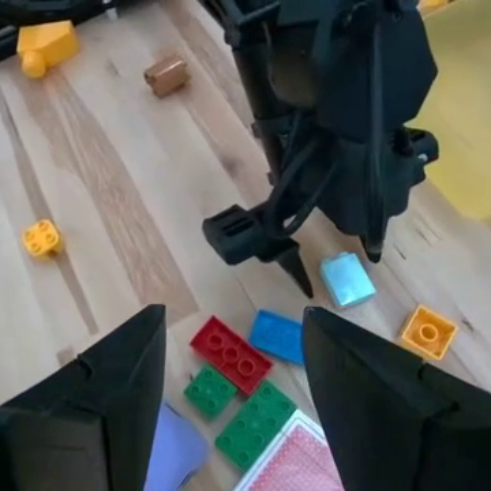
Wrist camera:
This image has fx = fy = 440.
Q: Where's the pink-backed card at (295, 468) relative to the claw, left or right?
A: right
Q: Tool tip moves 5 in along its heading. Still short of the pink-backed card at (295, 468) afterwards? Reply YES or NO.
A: YES
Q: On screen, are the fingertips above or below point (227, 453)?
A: above
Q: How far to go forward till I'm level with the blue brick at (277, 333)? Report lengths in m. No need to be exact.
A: 0.22 m
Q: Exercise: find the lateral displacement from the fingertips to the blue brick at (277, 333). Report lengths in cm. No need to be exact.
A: 6 cm to the right
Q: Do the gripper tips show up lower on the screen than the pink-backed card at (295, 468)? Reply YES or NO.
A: NO
